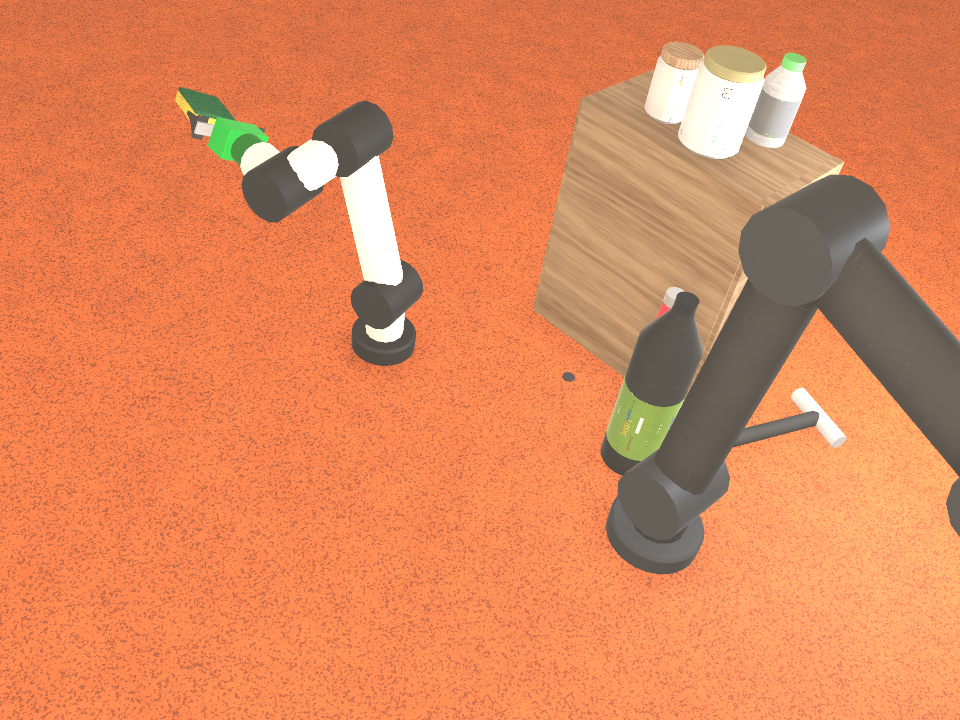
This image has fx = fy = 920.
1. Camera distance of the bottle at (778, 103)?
1.27 metres
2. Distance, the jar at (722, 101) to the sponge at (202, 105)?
0.76 metres
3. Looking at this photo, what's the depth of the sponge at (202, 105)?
1.39 metres
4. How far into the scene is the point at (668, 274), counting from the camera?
1.36 metres
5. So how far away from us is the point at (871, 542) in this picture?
1.34 metres
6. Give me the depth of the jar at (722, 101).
1.20 metres
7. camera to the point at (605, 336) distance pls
1.51 metres
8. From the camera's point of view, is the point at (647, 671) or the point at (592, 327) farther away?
the point at (592, 327)
